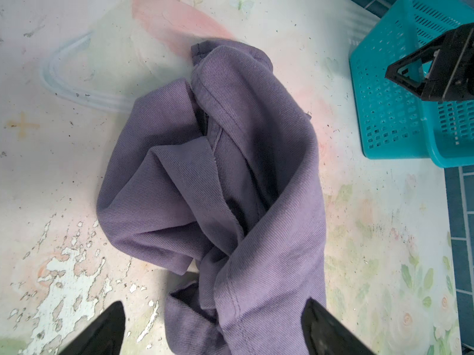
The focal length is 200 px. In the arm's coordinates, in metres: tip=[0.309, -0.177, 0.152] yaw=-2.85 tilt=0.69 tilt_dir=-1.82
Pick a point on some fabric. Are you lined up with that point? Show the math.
Fabric: at (211, 194)
Going straight down, the gripper lands at: (163, 257)
Gap right in the image ≈ 0.023 m
Gap up in the image ≈ 0.056 m
Image right, in the arm's axes = (cos(yaw), sin(yaw)) = (cos(-2.85), sin(-2.85)) = (-0.958, -0.287)
Image up, in the arm's axes = (-sin(yaw), cos(yaw)) = (0.287, -0.958)
Move = gap right * image right + gap up * image up = 0.023 * (-0.958, -0.287) + 0.056 * (0.287, -0.958) = (-0.006, -0.060) m
Goal = tip + move = (0.309, -0.177) + (-0.006, -0.060) = (0.303, -0.237) m
Length of the move = sqrt((-0.006)^2 + (-0.060)^2) = 0.060 m
Lined up (within 0.02 m)? 0.060 >= 0.02, so no
